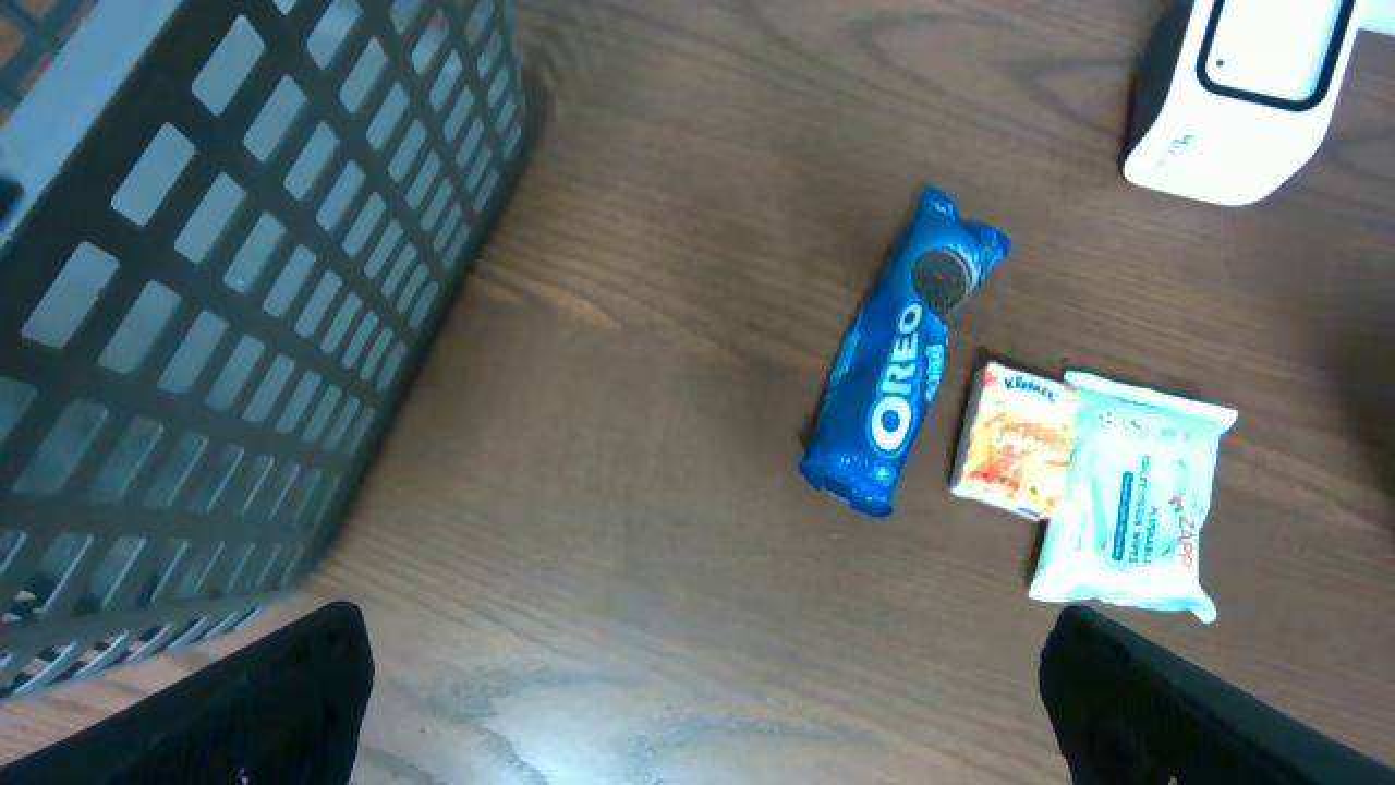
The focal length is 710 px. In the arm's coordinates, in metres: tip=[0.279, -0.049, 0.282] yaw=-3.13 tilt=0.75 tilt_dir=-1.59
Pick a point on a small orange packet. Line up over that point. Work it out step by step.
Small orange packet: at (1019, 421)
Going straight down, the gripper lands at: (680, 613)
Offset right in the image ~ 0.174 m
Offset up in the image ~ 0.097 m
Image right, in the arm's axes = (cos(yaw), sin(yaw)) = (cos(-3.13), sin(-3.13)) = (-1.000, -0.012)
Image up, in the arm's axes = (-sin(yaw), cos(yaw)) = (0.012, -1.000)
Move = offset right * image right + offset up * image up = 0.174 * (-1.000, -0.012) + 0.097 * (0.012, -1.000) = (-0.173, -0.099) m
New position = tip + move = (0.279, -0.049) + (-0.173, -0.099) = (0.106, -0.148) m
Length of the move = sqrt((-0.173)**2 + (-0.099)**2) = 0.199 m
Already lined up (within 0.02 m)? 0.199 >= 0.02, so no
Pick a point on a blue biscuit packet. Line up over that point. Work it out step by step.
Blue biscuit packet: at (888, 369)
Going straight down, the gripper lands at: (680, 613)
Offset right in the image ~ 0.108 m
Offset up in the image ~ 0.127 m
Image right, in the arm's axes = (cos(yaw), sin(yaw)) = (cos(-3.13), sin(-3.13)) = (-1.000, -0.012)
Image up, in the arm's axes = (-sin(yaw), cos(yaw)) = (0.012, -1.000)
Move = offset right * image right + offset up * image up = 0.108 * (-1.000, -0.012) + 0.127 * (0.012, -1.000) = (-0.106, -0.128) m
New position = tip + move = (0.279, -0.049) + (-0.106, -0.128) = (0.173, -0.177) m
Length of the move = sqrt((-0.106)**2 + (-0.128)**2) = 0.166 m
Already lined up (within 0.02 m)? 0.166 >= 0.02, so no
